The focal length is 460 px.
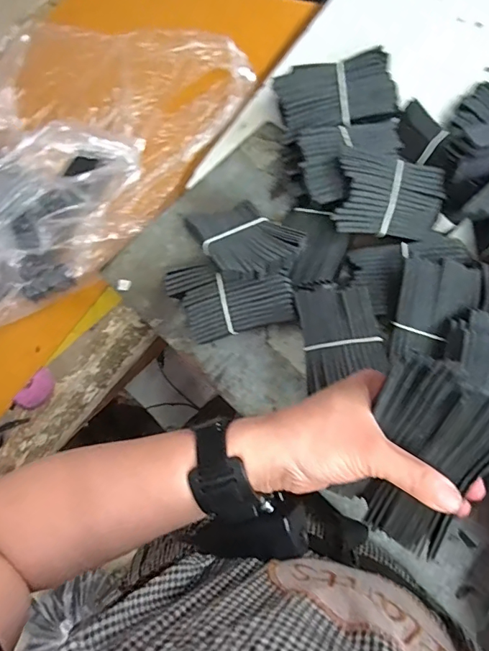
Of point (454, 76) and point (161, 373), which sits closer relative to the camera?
point (454, 76)

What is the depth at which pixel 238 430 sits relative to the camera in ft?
0.916

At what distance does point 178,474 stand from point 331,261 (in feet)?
0.803

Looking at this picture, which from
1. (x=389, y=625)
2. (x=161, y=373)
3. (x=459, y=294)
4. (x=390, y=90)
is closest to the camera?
(x=389, y=625)

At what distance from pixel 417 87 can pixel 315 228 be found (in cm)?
19.9

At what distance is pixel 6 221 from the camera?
528 millimetres

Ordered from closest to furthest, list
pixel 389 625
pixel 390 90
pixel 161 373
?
pixel 389 625
pixel 390 90
pixel 161 373

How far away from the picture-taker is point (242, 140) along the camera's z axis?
1.688ft

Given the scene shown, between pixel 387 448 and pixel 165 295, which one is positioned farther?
pixel 165 295

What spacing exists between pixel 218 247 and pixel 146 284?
0.101 m

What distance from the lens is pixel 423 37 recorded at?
1.660ft

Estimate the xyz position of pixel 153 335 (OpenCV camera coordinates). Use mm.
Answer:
(-117, 13, 589)

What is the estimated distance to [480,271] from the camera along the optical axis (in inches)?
15.32

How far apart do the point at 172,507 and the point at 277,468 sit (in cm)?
6.8

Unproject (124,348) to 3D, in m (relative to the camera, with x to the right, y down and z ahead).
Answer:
(-0.151, 0.029, 0.575)

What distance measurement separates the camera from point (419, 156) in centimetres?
44.1

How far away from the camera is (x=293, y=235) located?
41.2 centimetres

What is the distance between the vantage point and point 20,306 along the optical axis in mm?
554

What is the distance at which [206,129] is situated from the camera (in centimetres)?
56.3

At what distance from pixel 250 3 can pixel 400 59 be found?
29.3 cm

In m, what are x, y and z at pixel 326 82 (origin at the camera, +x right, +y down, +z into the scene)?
(0.079, -0.236, 0.444)

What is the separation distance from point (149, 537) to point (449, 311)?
29.4 centimetres
